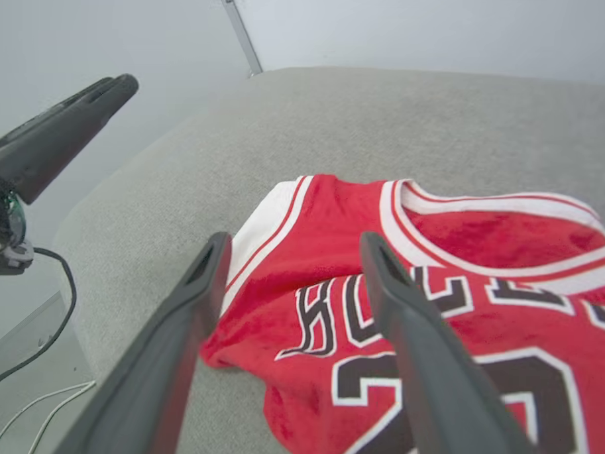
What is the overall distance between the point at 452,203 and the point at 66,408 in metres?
0.823

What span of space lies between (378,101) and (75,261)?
0.418 metres

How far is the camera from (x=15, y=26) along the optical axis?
1.902 feet

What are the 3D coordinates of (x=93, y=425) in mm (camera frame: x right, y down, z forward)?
(-35, 33, 52)

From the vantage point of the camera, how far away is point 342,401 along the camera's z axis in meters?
0.135

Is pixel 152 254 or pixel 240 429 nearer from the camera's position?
pixel 240 429

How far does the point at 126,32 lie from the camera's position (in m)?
0.701

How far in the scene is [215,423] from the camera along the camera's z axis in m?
0.203

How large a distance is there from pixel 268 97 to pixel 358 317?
0.417 meters

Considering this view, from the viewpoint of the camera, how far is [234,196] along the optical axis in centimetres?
33.3

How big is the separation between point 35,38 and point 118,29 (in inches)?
6.54

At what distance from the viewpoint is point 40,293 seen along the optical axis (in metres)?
0.777

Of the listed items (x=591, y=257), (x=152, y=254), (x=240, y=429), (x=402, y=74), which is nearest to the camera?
(x=591, y=257)

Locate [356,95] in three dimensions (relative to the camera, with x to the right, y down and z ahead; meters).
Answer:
(0.068, -0.168, 0.410)

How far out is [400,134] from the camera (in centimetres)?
31.6

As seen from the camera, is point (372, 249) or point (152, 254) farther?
point (152, 254)

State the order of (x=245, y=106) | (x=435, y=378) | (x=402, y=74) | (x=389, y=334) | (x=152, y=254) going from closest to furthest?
(x=435, y=378), (x=389, y=334), (x=152, y=254), (x=402, y=74), (x=245, y=106)

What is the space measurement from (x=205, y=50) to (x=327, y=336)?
2.909ft

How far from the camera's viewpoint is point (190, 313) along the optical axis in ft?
0.248

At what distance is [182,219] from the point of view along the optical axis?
34.2 cm

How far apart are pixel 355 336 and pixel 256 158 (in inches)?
10.07

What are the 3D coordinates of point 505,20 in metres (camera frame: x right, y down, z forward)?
(0.291, -0.296, 0.454)

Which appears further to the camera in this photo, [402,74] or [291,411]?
[402,74]
